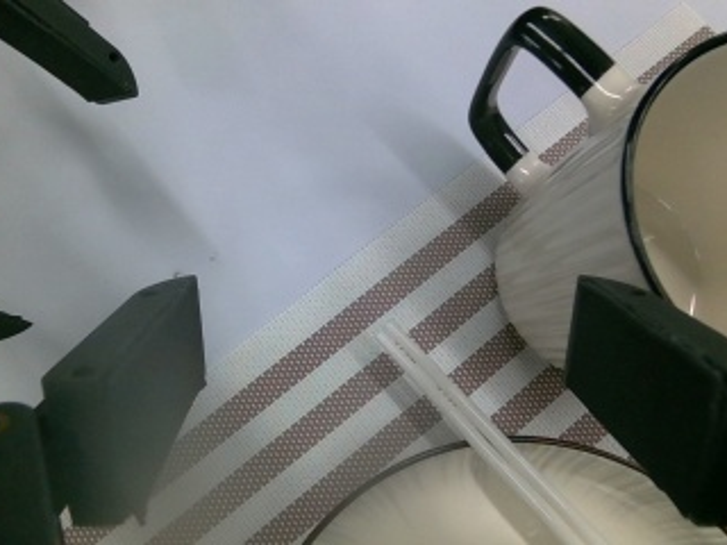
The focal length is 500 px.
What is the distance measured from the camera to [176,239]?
0.656 feet

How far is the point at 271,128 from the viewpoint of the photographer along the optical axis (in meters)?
0.21

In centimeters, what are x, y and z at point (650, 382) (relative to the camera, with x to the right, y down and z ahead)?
(4.3, 1.7, 7.6)

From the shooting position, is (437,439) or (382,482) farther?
(437,439)

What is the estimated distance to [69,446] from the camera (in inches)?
2.43

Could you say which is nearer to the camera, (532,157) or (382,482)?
(382,482)

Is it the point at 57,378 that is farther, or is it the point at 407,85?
the point at 407,85

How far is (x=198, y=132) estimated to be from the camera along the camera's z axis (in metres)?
0.21

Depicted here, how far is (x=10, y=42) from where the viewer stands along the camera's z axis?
5.28 inches

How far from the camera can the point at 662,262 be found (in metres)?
0.20

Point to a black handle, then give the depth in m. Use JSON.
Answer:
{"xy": [566, 46], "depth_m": 0.131}

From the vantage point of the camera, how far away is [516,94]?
21.8cm

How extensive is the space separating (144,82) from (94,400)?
190 mm

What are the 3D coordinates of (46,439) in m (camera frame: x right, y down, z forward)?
(-0.041, 0.022, 0.062)

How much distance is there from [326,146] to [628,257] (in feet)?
0.45

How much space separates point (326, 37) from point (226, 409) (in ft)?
0.54

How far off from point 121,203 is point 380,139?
0.368 ft

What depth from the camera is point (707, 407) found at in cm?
6.5

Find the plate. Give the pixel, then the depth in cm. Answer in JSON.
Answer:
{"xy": [430, 500], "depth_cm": 17.9}
